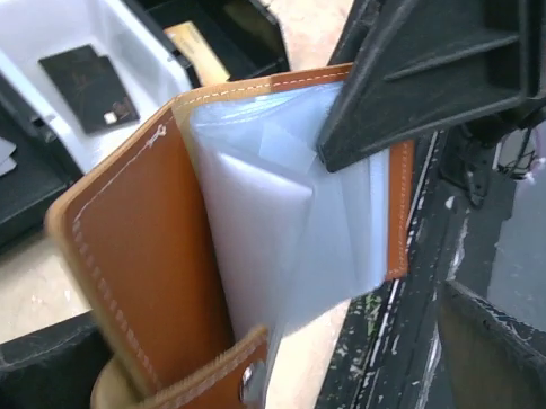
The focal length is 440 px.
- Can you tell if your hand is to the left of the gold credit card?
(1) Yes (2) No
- 2
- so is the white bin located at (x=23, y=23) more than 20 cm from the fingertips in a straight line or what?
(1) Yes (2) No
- 1
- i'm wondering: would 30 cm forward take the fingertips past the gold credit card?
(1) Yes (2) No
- 2
